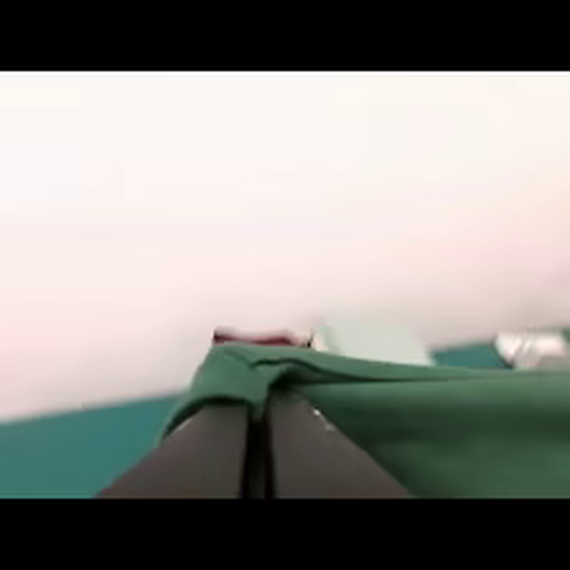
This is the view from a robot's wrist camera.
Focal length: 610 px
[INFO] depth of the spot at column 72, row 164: 71 cm
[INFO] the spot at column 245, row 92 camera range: 72 cm
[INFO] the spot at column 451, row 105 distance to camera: 80 cm
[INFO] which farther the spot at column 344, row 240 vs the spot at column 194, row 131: The spot at column 344, row 240
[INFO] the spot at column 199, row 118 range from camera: 72 cm
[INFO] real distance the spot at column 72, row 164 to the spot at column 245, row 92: 22 cm
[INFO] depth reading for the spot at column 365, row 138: 79 cm
